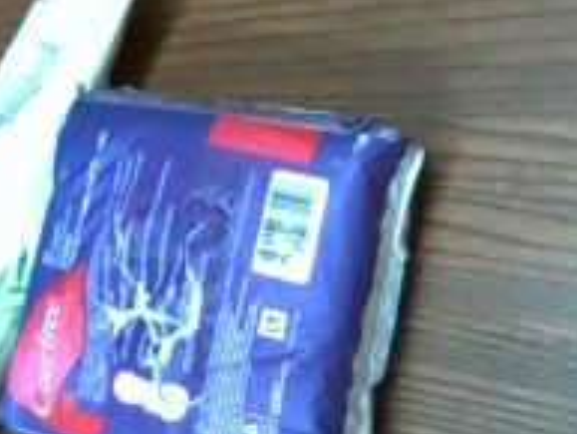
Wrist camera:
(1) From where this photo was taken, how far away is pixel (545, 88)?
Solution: 32.6 cm.
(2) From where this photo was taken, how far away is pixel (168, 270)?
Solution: 31.8 cm.
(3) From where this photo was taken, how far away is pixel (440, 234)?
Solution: 33.9 cm.
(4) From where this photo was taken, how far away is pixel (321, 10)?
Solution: 36.9 cm.
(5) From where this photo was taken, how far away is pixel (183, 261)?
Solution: 31.5 cm.
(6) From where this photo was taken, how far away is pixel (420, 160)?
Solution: 32.3 cm.
